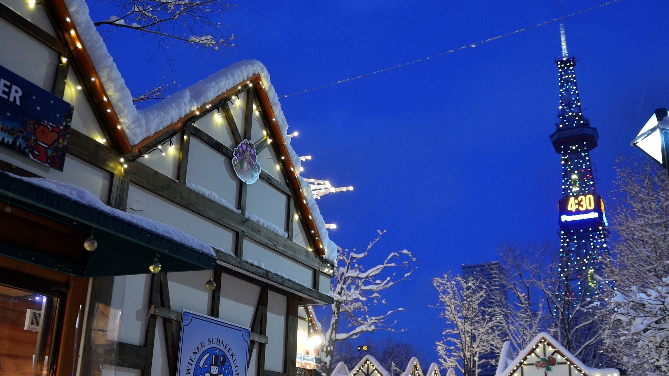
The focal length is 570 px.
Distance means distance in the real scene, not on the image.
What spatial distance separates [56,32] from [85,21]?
0.34 meters

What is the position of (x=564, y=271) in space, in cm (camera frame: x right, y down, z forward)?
(1489, 541, 3691)

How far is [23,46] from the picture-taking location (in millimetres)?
6054

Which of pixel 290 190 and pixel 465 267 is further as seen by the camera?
pixel 465 267

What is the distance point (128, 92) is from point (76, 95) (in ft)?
2.09

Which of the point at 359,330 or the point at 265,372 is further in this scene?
the point at 359,330

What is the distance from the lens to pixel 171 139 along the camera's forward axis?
801 cm

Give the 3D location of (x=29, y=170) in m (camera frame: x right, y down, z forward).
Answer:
(-3.12, -0.18, 5.86)

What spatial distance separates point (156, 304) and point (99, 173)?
195 cm

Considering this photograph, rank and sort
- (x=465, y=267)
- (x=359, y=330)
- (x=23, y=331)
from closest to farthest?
(x=23, y=331) < (x=359, y=330) < (x=465, y=267)

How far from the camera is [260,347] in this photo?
9719 millimetres

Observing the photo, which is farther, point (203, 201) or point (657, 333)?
point (657, 333)

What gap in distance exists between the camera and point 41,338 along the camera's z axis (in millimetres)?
6348

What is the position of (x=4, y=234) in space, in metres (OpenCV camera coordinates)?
(-3.42, 0.48, 5.95)

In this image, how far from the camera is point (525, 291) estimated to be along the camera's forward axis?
1446 inches

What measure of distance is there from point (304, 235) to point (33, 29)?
6.32m

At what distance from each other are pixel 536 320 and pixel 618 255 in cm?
1260

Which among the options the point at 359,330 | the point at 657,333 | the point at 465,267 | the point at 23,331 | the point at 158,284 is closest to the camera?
the point at 23,331

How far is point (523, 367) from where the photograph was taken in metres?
26.8

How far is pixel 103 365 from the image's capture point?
6.57 m

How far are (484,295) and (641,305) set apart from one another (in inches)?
933

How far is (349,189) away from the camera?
2142 cm

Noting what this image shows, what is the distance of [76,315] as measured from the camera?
259 inches
